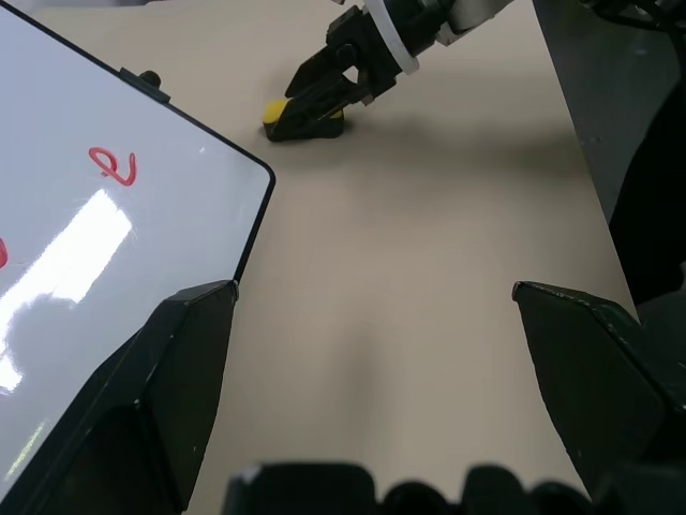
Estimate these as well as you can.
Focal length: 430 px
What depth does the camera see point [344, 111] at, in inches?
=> Roughly 15 inches.
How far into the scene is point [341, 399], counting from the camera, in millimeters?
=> Roughly 207 millimeters.
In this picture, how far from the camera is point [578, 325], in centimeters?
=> Roughly 8 centimeters.
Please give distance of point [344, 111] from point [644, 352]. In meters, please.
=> Roughly 0.35 meters.
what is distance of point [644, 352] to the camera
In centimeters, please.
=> Roughly 6 centimeters.
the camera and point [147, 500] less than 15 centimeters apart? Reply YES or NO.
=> YES.
